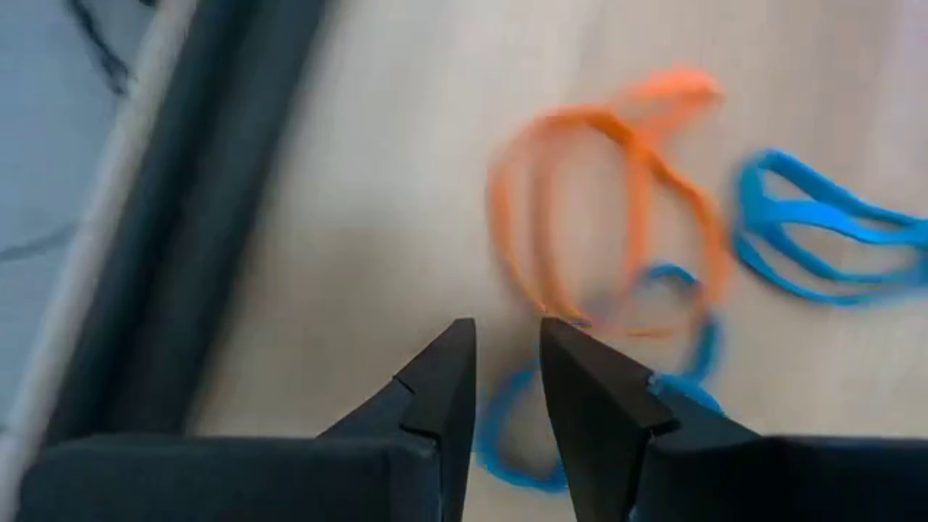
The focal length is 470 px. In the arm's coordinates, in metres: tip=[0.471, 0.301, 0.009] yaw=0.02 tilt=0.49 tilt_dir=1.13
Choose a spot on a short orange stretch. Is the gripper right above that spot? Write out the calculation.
Short orange stretch: pixel (682, 89)
Going straight down, the gripper lands at: (509, 346)
Offset right in the picture ≈ 0.047 m
Offset up in the picture ≈ 0.067 m
Picture right, in the arm's axes = (cos(yaw), sin(yaw)) = (cos(0.02), sin(0.02)) = (1.000, 0.020)
Picture up, in the arm's axes = (-sin(yaw), cos(yaw)) = (-0.020, 1.000)
Move = offset right · picture right + offset up · picture up = 0.047 · (1.000, 0.020) + 0.067 · (-0.020, 1.000) = (0.046, 0.068) m
New position = tip + move = (0.471, 0.301) + (0.046, 0.068) = (0.517, 0.369) m
Distance to move = √(0.046² + 0.068²) = 0.082 m
Lined up (within 0.02 m)? 0.082 ≥ 0.02, so no
